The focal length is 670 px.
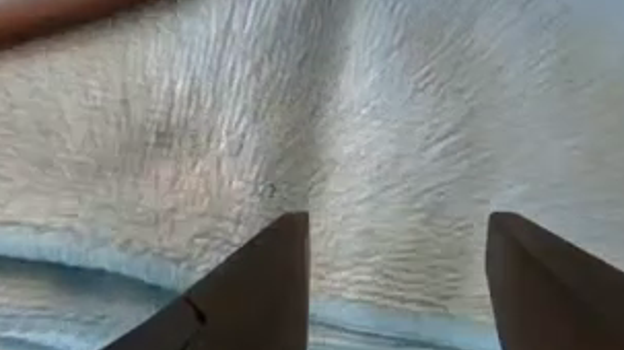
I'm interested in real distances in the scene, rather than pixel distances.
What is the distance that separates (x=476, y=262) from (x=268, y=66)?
0.06 m

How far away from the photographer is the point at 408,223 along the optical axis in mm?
127

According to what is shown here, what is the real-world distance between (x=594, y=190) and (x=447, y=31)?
42mm

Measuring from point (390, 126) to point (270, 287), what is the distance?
0.06 meters

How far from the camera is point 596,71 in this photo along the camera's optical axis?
5.05 inches

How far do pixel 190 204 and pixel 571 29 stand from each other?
0.271 ft

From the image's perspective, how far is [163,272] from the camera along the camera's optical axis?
0.13m

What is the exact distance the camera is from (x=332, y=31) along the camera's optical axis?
0.13 m

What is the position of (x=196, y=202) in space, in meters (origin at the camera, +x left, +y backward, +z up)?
(0.022, -0.131, -0.005)

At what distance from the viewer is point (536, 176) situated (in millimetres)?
127

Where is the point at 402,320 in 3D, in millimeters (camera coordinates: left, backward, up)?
(-17, -126, -27)

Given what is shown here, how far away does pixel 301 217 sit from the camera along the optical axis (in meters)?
0.10

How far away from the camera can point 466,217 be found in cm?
12.7

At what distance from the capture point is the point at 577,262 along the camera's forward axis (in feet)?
0.28

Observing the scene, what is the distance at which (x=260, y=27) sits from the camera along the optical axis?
13.2cm

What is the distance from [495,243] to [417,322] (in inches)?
1.27

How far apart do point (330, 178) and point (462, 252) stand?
2.9cm

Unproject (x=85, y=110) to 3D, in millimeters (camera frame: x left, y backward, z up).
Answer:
(44, -132, 13)
